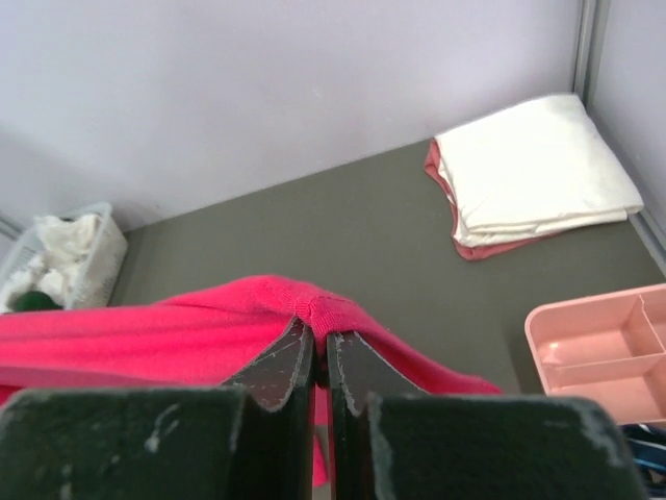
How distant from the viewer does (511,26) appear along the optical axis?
61.6cm

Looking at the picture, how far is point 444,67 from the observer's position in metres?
0.666

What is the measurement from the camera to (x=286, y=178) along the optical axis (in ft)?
2.782

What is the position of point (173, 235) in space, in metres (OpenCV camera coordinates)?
(-0.347, -0.038, 0.883)

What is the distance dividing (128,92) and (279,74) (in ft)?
0.847

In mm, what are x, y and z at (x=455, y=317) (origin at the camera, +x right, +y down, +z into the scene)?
(168, 87, 558)

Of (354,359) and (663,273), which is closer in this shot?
(354,359)

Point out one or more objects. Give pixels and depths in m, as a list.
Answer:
- pink tray (583, 339): 0.482 m
- white basket (99, 273): 0.821 m

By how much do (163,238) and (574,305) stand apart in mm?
784

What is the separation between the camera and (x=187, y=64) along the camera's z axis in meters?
0.647

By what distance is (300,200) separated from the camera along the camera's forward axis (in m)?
0.801

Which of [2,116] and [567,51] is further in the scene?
[2,116]

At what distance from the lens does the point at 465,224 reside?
581mm

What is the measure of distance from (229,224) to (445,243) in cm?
44.2

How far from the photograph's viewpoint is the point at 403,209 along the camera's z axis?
697mm

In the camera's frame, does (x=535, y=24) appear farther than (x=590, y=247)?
Yes

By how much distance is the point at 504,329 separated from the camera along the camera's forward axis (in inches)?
20.67

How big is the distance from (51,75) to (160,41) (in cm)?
20.0
